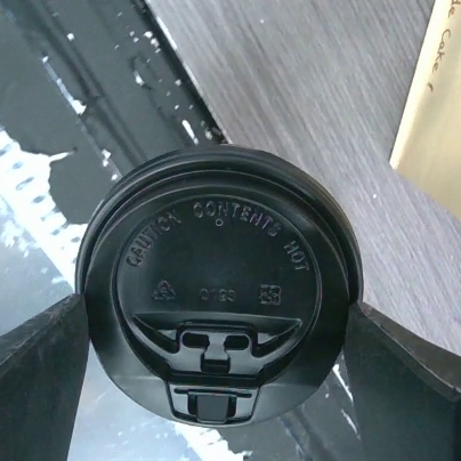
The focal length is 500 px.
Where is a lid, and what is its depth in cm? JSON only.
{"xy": [217, 278], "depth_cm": 13.8}
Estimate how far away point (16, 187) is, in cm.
29.5
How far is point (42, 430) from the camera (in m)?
0.106
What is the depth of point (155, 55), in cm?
26.7
